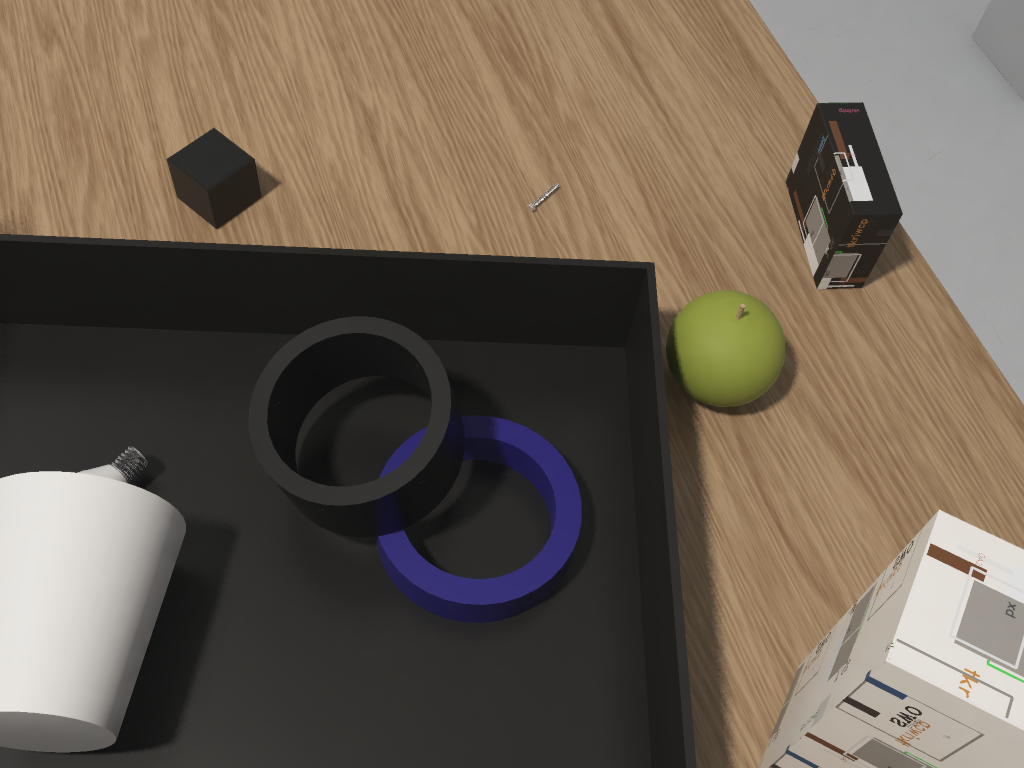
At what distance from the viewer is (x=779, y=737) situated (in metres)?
0.49

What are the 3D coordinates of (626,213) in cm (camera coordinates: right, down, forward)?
(7.0, -10.4, 68.3)

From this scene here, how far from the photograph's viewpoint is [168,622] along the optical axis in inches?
20.68

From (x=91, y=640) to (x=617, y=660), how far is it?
236 mm

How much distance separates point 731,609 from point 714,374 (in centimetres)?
11.8

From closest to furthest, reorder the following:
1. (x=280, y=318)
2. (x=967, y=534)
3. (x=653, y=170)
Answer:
(x=967, y=534) < (x=280, y=318) < (x=653, y=170)

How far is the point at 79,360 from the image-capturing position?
59.8 cm

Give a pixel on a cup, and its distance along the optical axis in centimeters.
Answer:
(77,604), 44.7 centimeters

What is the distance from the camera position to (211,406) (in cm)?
58.8

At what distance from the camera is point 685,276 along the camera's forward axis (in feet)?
2.17

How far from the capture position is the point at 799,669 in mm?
530

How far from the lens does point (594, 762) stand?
0.50 metres

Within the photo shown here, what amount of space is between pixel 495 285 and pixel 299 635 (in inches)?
7.85

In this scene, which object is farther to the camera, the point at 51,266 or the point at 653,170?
the point at 653,170

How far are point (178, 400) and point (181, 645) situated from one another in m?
0.13

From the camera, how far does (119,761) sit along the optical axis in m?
0.49

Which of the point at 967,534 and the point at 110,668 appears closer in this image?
the point at 967,534

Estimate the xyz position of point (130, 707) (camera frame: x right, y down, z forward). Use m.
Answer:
(-0.172, 0.146, 0.503)
